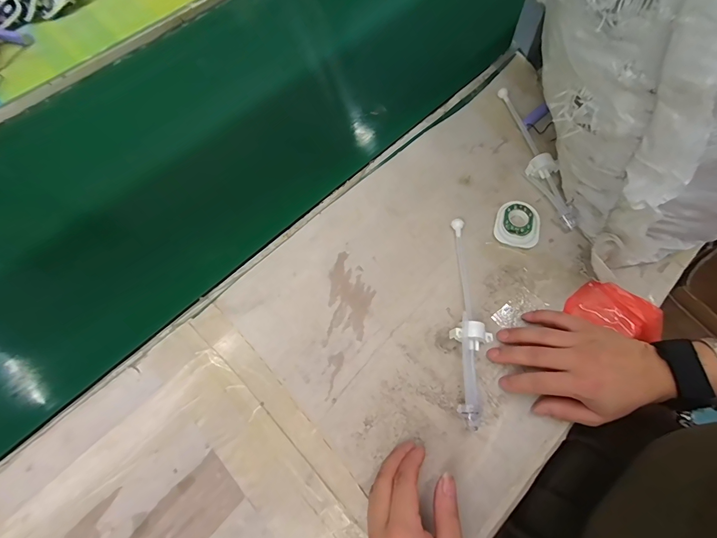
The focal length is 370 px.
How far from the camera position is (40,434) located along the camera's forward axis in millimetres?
359

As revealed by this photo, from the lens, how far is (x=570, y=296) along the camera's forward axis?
371 mm

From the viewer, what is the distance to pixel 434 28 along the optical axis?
2.874 feet

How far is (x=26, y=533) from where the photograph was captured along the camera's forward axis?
1.118 ft

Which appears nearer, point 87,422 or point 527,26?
point 87,422

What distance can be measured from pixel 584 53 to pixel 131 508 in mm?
545

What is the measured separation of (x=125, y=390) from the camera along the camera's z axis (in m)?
0.370

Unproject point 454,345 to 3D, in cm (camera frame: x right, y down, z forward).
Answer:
(9.9, 7.7, 36.6)

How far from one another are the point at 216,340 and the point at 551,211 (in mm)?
392

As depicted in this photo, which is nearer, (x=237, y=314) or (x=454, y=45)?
(x=237, y=314)

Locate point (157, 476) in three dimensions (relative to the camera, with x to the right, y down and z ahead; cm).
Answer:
(-17.9, 18.7, 35.2)

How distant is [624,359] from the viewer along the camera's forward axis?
0.311 metres

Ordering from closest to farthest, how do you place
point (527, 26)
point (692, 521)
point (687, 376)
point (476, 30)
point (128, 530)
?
point (692, 521) < point (687, 376) < point (128, 530) < point (527, 26) < point (476, 30)

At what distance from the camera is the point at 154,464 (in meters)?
0.355

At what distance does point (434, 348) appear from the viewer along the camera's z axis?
0.366 m

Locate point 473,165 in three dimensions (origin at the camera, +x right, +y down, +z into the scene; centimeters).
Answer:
(14.5, -12.9, 44.5)

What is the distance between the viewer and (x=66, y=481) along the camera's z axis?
0.351 meters

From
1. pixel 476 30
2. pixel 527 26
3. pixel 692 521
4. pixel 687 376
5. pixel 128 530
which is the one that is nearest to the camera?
pixel 692 521

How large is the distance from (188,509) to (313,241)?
0.271 meters

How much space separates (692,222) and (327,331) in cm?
35.7

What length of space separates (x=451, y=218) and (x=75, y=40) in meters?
0.602

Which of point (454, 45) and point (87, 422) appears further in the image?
point (454, 45)

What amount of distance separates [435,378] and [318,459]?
131mm
